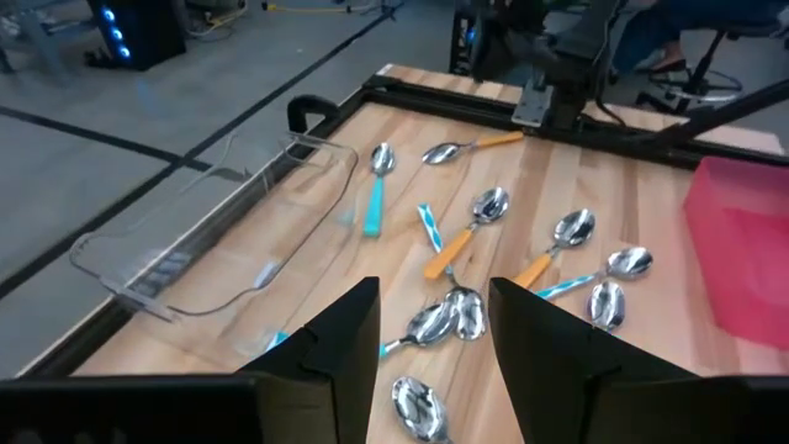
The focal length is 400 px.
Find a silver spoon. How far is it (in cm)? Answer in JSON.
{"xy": [421, 407], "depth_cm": 33.4}
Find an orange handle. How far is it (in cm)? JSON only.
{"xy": [434, 269], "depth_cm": 44.9}
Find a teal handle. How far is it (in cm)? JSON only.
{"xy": [374, 216], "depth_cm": 51.9}
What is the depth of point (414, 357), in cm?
38.6
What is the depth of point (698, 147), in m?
0.640
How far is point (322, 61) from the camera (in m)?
3.046
